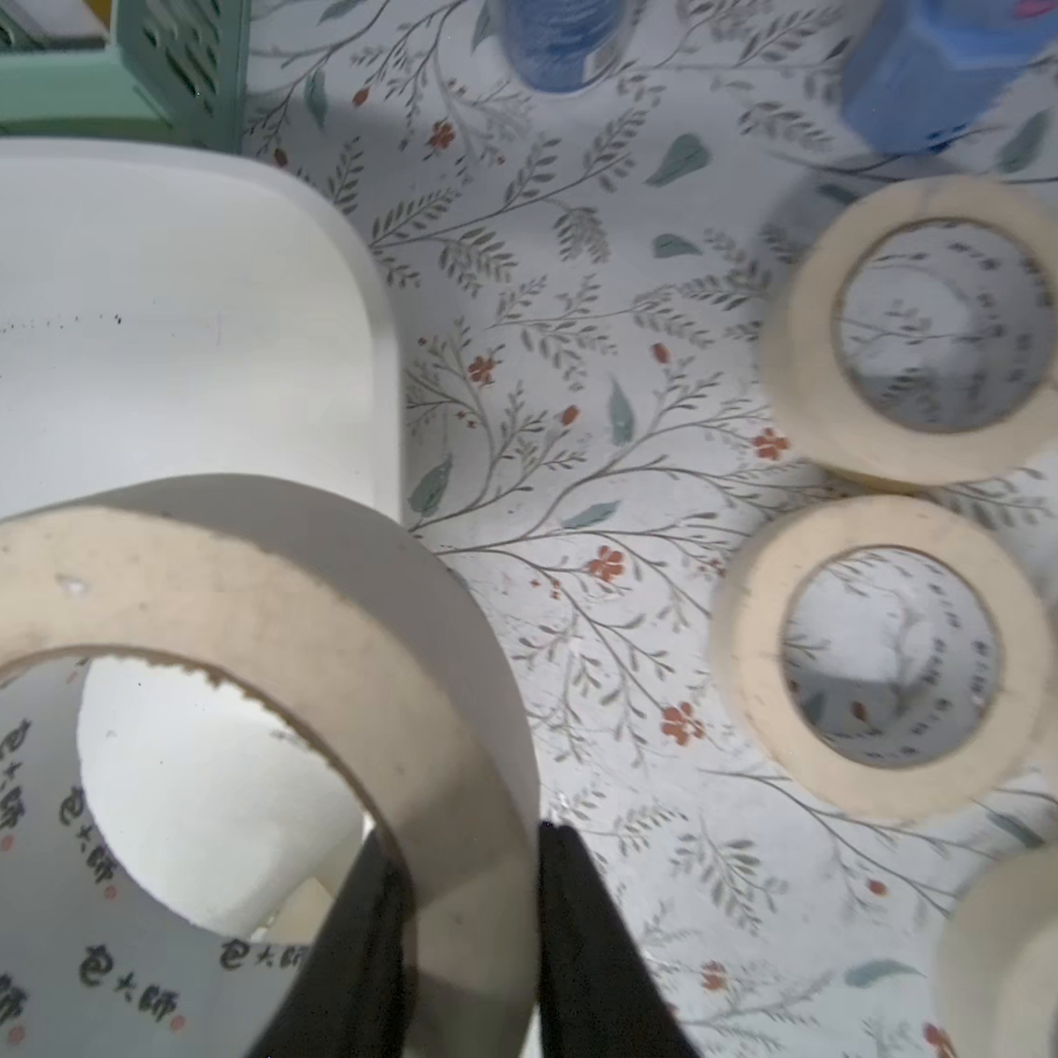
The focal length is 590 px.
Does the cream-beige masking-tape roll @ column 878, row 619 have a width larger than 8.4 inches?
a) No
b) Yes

a

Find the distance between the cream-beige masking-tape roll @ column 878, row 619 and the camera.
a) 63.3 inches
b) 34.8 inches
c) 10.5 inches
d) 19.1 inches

c

